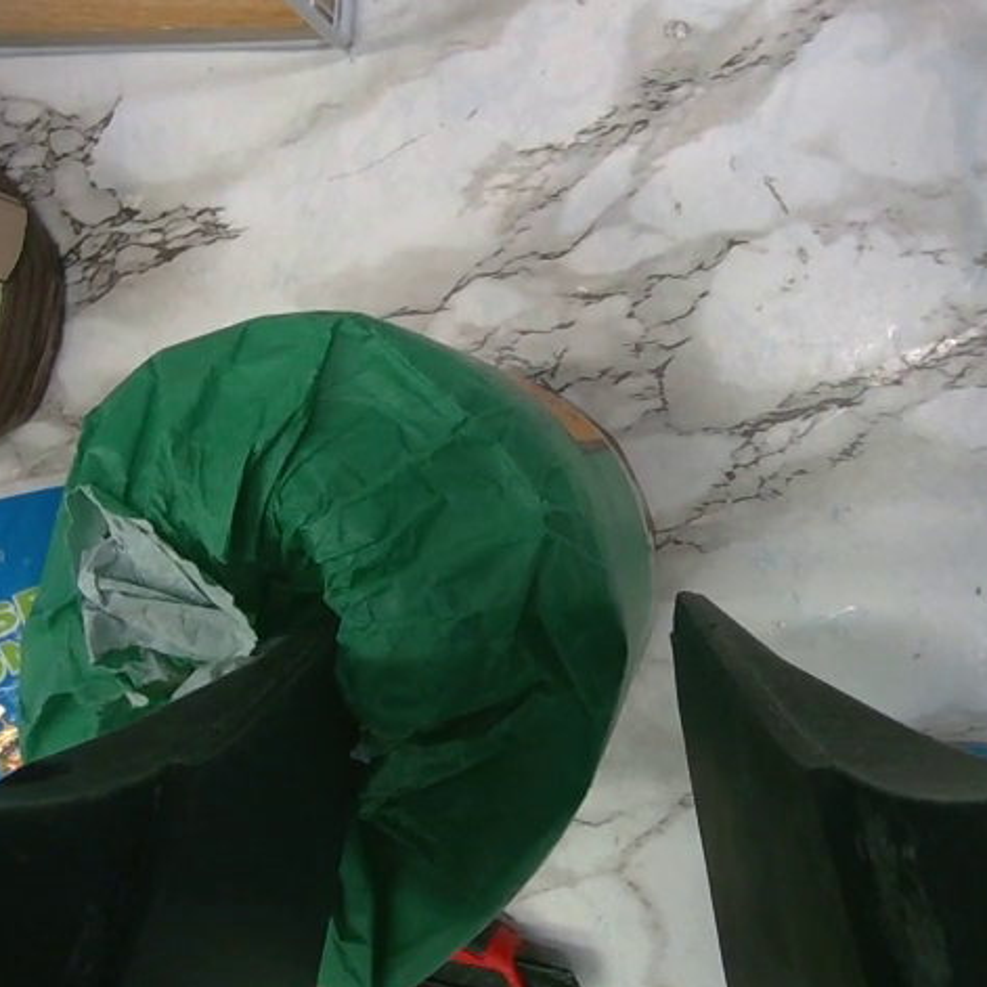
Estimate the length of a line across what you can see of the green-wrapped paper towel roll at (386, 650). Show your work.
True size ≈ 9.8 cm
Opposite edges: (89, 417), (579, 801)
Apparent size = √((579 − 89)² + (801 − 417)²) = 623 px
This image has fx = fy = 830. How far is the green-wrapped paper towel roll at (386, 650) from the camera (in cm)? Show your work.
Distance from the camera = focal length × true size ÷ apparent size = 830 × 9.8 ÷ 623 = 13.1 cm
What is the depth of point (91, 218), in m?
0.260
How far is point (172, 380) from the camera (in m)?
0.130
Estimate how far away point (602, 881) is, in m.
0.249
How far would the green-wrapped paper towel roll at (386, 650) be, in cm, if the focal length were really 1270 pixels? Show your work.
Distance from the camera = focal length × true size ÷ apparent size = 1270 × 9.8 ÷ 623 = 20.0 cm
